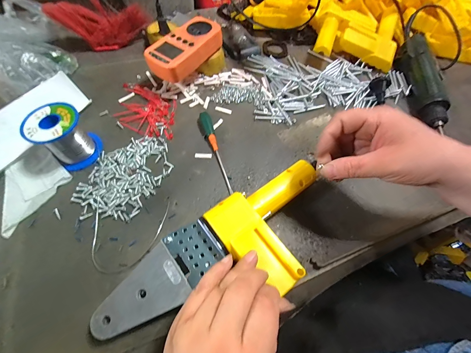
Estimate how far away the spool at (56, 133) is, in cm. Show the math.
Endpoints: (32, 111), (98, 159)
True size ≈ 10.9 cm
Size in pixels = √((98 − 32)² + (159 − 111)²) = 82 px
Focal length ≈ 240 px
Distance from the camera = focal length × true size / size in pixels = 240 × 10.9 / 82 = 31.9 cm
